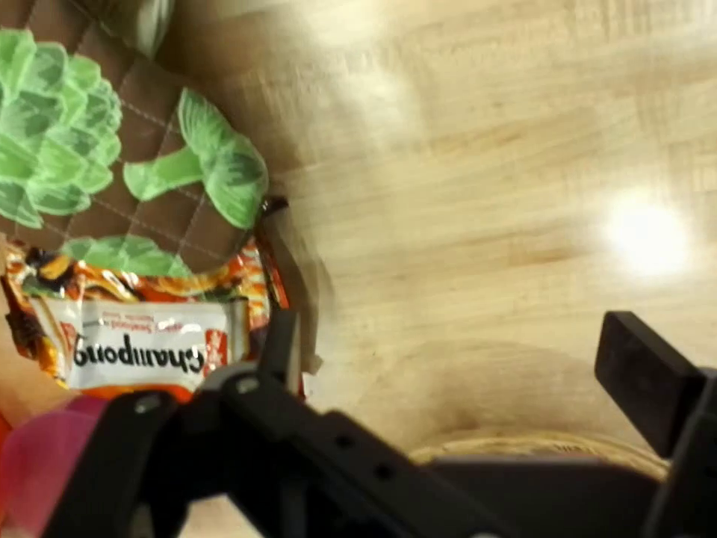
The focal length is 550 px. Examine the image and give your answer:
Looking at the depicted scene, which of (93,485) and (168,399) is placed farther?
(168,399)

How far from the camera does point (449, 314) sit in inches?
12.31

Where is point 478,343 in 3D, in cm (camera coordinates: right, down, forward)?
(6.9, 4.3, 31.6)

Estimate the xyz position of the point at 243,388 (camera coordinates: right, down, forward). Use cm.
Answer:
(-2.3, 2.4, 11.0)

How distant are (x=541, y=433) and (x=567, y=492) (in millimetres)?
243

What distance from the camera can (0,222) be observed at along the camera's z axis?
235mm

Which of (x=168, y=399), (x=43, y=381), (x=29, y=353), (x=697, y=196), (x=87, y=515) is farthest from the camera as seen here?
(x=43, y=381)

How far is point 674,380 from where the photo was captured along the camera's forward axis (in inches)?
4.95

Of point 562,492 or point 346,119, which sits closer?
point 562,492

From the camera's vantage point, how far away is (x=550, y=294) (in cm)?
30.2

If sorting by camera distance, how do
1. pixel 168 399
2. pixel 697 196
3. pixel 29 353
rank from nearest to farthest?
pixel 168 399 < pixel 697 196 < pixel 29 353

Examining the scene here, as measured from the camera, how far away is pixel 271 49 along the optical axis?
10.94 inches

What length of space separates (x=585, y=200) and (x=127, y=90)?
0.727 feet

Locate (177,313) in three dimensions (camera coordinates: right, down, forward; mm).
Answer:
(-94, 23, 284)

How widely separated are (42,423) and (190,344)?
111 millimetres

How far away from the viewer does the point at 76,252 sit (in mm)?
236

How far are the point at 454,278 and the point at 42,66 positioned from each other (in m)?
0.216

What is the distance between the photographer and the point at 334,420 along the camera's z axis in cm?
9.5

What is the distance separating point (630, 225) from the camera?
28.5cm

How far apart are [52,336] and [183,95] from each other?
6.97 inches

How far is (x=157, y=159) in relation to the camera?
219mm

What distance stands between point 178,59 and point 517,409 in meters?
0.272

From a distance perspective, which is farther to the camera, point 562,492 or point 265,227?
point 265,227
